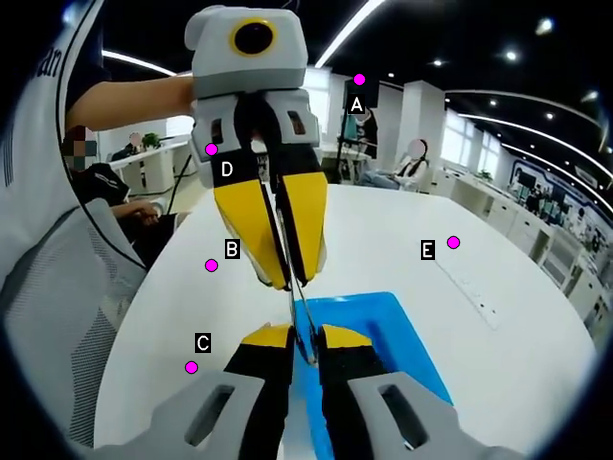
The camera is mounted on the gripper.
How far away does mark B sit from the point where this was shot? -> Approximately 12.3 inches.
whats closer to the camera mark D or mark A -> Mark D.
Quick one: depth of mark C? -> Approximately 6.2 inches.
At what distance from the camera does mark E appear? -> Approximately 18.5 inches.
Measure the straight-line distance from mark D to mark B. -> Approximately 10.6 inches.
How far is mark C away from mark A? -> Approximately 86.9 inches.
